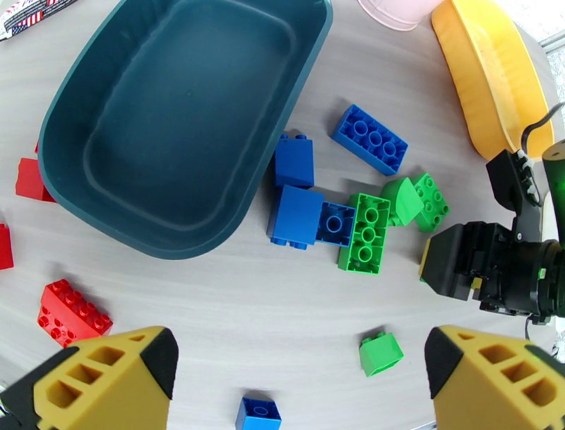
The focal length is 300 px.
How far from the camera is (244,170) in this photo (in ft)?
0.753

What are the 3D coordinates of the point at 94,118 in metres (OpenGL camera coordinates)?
(-0.170, 0.078, -0.202)

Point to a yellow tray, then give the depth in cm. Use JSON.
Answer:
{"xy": [486, 78], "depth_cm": 23.6}

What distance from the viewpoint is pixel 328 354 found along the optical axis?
24.7 centimetres

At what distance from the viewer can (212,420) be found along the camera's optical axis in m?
0.215

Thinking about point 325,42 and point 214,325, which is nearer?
point 214,325

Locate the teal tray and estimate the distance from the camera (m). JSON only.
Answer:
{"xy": [183, 121], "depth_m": 0.226}

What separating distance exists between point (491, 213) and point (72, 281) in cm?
46.2

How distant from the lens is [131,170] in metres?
0.213

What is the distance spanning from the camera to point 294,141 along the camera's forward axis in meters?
0.234

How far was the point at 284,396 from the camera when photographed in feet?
0.768

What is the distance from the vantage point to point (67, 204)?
14.4 centimetres

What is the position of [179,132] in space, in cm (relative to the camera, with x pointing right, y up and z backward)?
(-9.2, 6.2, -22.5)

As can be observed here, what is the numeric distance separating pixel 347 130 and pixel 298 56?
0.255 ft

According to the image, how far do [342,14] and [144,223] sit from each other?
0.956 feet

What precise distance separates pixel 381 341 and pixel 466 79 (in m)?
0.296

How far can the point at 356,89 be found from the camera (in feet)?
0.884

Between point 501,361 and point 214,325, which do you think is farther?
point 214,325

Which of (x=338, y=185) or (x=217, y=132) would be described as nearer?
(x=217, y=132)
